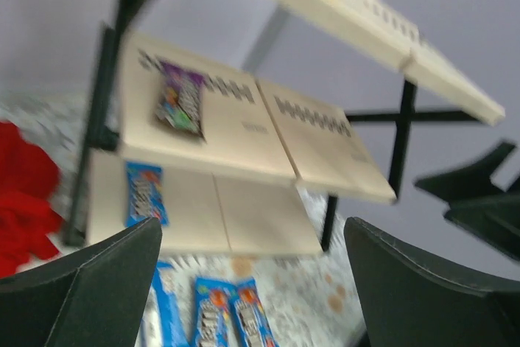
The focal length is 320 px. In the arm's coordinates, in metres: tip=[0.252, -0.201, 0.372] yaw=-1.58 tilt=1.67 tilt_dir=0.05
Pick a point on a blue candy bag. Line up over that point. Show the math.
Blue candy bag: at (247, 309)
Going straight down, the gripper lands at: (164, 319)
Offset right in the image ≈ 0.179 m
Offset up in the image ≈ 0.130 m
Image right, in the arm's axes = (cos(yaw), sin(yaw)) = (cos(-1.58), sin(-1.58)) = (-0.009, -1.000)
Image up, in the arm's axes = (-sin(yaw), cos(yaw)) = (1.000, -0.009)
Move = offset right · image right + offset up · image up = 0.179 · (-0.009, -1.000) + 0.130 · (1.000, -0.009) = (0.128, -0.180) m
Goal = tip + move = (0.252, -0.201) + (0.128, -0.180) = (0.380, -0.381) m
Length of the move = √(0.128² + (-0.180)²) = 0.221 m
Lined up to begin with (within 0.02 m)? 0.221 ≥ 0.02, so no
